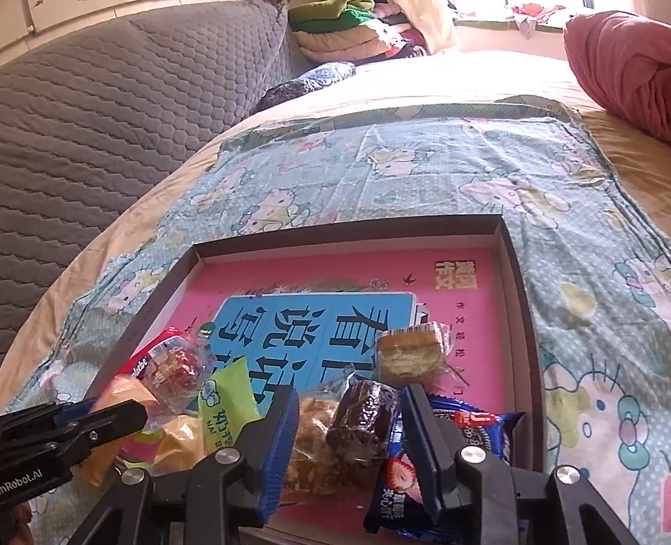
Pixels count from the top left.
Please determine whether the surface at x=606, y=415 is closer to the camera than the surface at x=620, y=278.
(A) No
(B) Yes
(B)
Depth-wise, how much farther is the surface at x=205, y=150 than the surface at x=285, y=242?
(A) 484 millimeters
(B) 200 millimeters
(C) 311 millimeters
(A)
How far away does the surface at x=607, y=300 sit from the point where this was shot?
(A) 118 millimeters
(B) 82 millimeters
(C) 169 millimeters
(C)
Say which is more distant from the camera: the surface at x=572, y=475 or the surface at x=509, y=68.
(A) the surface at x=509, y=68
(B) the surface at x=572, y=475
(A)
